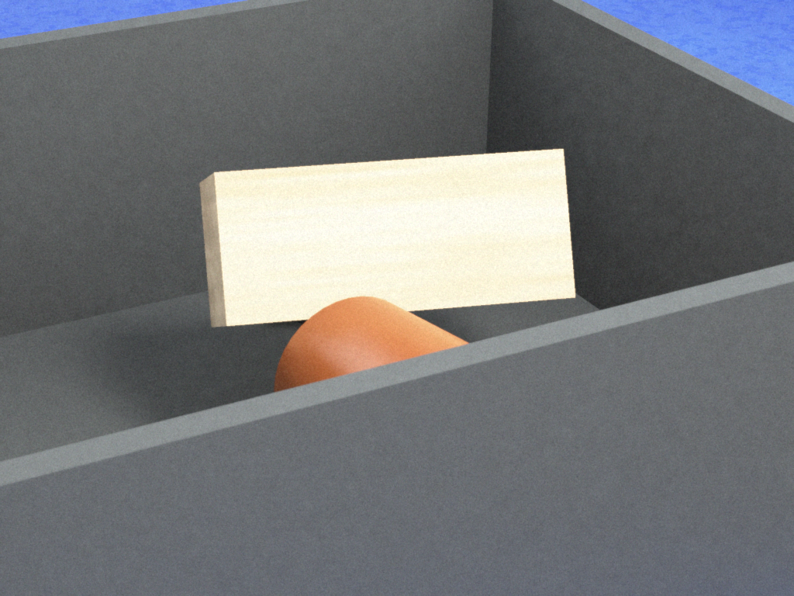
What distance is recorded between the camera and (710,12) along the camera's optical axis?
1.209 meters

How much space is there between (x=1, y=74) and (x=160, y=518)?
0.976ft

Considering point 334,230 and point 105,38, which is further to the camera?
point 105,38

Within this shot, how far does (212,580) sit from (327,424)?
50 mm

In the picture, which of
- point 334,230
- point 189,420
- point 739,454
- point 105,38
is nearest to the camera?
point 189,420

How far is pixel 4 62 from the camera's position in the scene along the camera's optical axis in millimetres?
776

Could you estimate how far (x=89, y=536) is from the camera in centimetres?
51.9

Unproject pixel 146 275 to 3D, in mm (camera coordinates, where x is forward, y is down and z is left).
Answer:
(845, -9, 100)

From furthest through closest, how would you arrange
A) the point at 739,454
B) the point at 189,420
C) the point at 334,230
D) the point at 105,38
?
the point at 105,38, the point at 334,230, the point at 739,454, the point at 189,420

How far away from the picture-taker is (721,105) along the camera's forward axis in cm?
75.8

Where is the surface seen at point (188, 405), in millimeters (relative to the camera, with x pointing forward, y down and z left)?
(776, 39, 77)

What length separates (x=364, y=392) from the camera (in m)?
0.546

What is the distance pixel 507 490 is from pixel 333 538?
0.181 ft

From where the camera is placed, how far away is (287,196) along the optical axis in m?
0.713

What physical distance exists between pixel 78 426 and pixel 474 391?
0.784 feet

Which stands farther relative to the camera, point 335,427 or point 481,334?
point 481,334

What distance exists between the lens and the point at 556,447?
58.9 centimetres

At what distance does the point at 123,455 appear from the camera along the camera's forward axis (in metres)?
0.515

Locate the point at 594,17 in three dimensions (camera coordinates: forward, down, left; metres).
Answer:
(0.821, -0.109, -0.077)

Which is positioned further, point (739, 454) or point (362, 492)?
point (739, 454)

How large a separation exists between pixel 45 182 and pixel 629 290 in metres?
0.231

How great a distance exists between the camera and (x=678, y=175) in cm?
79.0

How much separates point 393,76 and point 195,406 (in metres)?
0.175
